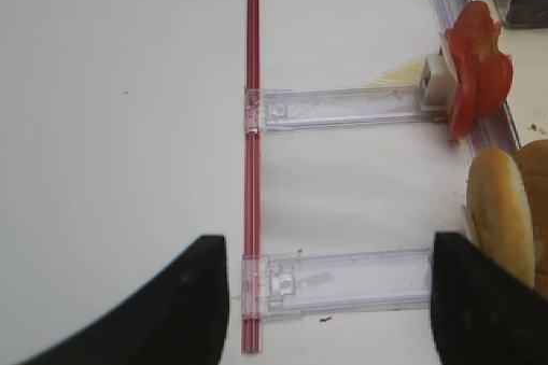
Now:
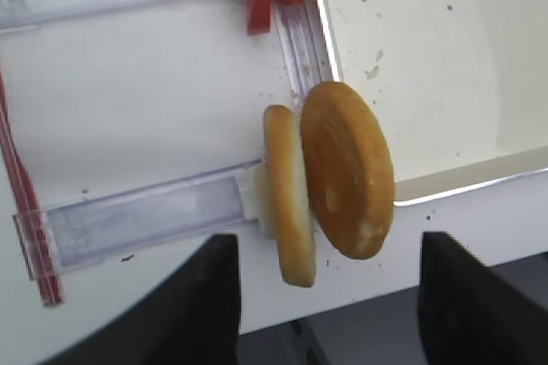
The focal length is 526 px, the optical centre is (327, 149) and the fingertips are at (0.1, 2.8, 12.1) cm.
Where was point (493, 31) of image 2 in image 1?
out of view
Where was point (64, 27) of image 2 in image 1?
[310, 132]
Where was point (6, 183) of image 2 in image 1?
[242, 231]
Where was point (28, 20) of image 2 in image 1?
[287, 126]
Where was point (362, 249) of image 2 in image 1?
out of view
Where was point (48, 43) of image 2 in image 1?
[297, 141]
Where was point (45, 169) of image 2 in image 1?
[276, 228]
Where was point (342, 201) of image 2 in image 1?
out of view
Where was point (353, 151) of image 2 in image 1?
out of view
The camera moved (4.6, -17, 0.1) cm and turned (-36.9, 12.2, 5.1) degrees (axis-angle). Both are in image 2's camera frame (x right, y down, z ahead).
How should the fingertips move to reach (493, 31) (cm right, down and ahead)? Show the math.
Match in image 1: out of view, so can't triangulate
Depth by eye ≈ 33.9 cm
Right of the camera = (x - centre x) · depth / focal length = (493 - 327) · 33.9 / 526 = 10.7 cm
Down from the camera = (y - centre y) · depth / focal length = (31 - 149) · 33.9 / 526 = -7.6 cm
Offset = (right, down, depth) - fingertips = (10.7, -7.6, 33.9) - (0.1, 2.8, 12.1) = (10.6, -10.4, 21.8) cm
Is that point where the fingertips would close? no
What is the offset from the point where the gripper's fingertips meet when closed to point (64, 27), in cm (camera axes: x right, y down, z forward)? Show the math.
Match in image 1: (310, 132)
Lens distortion: small
Without the rotation = (310, 132) rotated by (36.9, -12.2, -5.1) degrees = (148, -274)
Shift in y = -274 - 27 = -301 px
Pixels from centre = -274 - 149 = -423 px
Depth = (focal length · move down - pixels from centre · move ahead) / shift = (526 · (-17) - (-423) · 0.1) / (-301) = (-8942 - (-42.3)) / (-301) = -8899.7 / (-301) = 29.6 cm
Right of the camera = (x - centre x) · depth / focal length = (64 - 327) · 29.6 / 526 = -14.8 cm
Down from the camera = (y - centre y) · depth / focal length = (27 - 149) · 29.6 / 526 = -6.9 cm
Offset = (right, down, depth) - fingertips = (-14.8, -6.9, 29.6) - (0.1, 2.8, 12.1) = (-14.9, -9.7, 17.5) cm
Is that point where the fingertips would close? no
